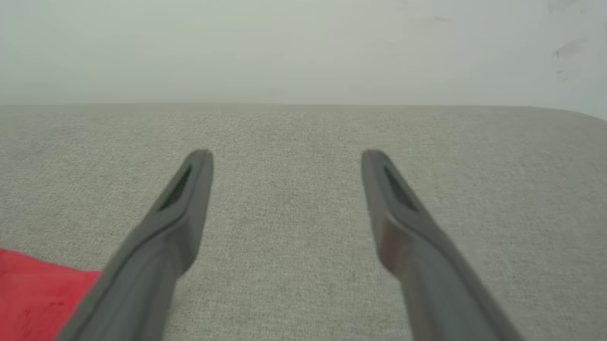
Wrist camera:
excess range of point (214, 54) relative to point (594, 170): 0.260 m
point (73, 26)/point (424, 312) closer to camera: point (424, 312)
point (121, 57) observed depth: 0.655 m
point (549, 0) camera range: 0.550 m
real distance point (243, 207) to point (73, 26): 0.544 m
